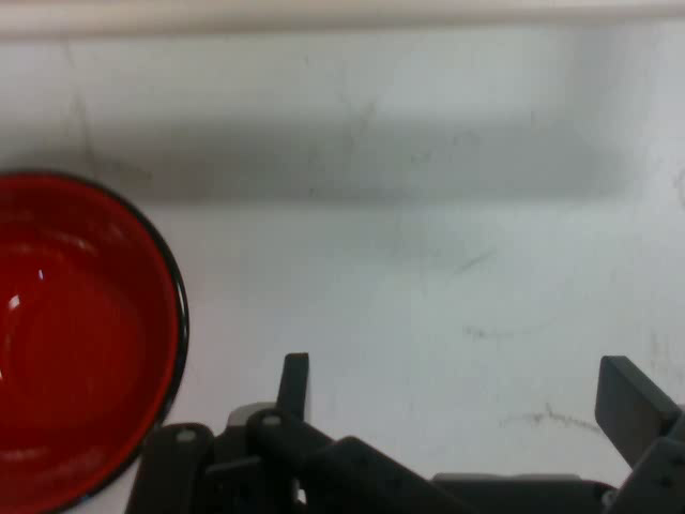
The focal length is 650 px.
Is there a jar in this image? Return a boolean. false
Give the pixel coordinates of a bowl. (76, 343)
